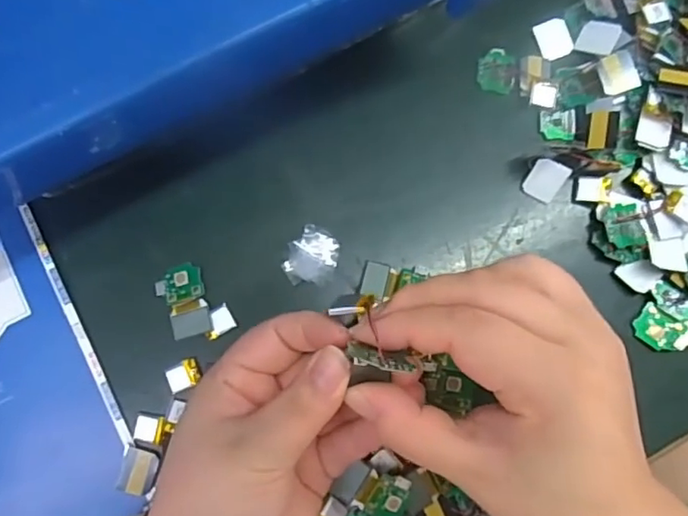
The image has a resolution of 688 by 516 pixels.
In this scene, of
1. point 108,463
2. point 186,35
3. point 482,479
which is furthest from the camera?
point 108,463

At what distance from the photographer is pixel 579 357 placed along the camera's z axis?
196mm

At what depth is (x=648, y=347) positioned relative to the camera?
0.31 m

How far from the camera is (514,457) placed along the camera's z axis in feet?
0.65

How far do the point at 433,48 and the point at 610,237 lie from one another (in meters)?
0.14

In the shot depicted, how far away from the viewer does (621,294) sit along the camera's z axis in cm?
31.6

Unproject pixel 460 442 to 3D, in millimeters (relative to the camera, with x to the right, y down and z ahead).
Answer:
(42, 66, 207)

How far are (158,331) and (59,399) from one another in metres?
0.06

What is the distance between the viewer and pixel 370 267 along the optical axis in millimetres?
311

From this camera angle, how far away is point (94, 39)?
0.25 meters

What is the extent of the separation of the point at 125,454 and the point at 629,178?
1.005ft

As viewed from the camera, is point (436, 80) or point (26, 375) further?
point (436, 80)

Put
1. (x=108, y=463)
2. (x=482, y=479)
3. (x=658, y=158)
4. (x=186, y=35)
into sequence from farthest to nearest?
(x=658, y=158) > (x=108, y=463) > (x=186, y=35) > (x=482, y=479)

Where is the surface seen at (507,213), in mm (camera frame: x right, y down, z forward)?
(90, -25, 321)

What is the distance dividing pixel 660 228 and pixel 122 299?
0.953 feet

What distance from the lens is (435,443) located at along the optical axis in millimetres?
210

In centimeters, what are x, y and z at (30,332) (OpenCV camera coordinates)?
(-16.9, 4.0, 29.6)

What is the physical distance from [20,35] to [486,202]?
0.810 feet

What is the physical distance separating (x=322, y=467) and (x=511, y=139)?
0.20 m

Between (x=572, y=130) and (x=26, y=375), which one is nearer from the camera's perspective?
(x=26, y=375)

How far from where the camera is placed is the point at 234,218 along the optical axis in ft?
1.02

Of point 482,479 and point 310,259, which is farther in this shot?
point 310,259

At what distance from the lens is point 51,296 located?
297 mm
